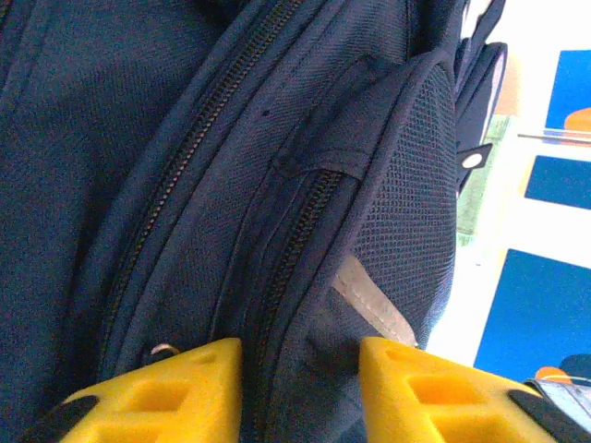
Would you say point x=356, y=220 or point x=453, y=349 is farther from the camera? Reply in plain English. Between point x=356, y=220 and point x=453, y=349, the one lying at greater depth is point x=453, y=349.
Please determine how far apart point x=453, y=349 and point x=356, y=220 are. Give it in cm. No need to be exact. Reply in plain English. The direct distance between point x=453, y=349 and point x=356, y=220 works out to 79 cm.
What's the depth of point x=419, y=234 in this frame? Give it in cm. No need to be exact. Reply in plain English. The distance between the camera and point x=419, y=234 comes out to 10 cm.
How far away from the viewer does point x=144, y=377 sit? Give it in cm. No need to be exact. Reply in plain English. Looking through the camera, point x=144, y=377 is about 7 cm away.
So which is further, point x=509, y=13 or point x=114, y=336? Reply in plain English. In terms of distance to the camera, between point x=509, y=13 and point x=114, y=336 the larger belongs to point x=509, y=13.
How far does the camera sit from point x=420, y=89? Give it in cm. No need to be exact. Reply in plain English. In this image, the depth of point x=420, y=89 is roughly 9 cm.
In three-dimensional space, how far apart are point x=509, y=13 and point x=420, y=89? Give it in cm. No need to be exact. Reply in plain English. Point x=509, y=13 and point x=420, y=89 sit about 54 cm from each other.
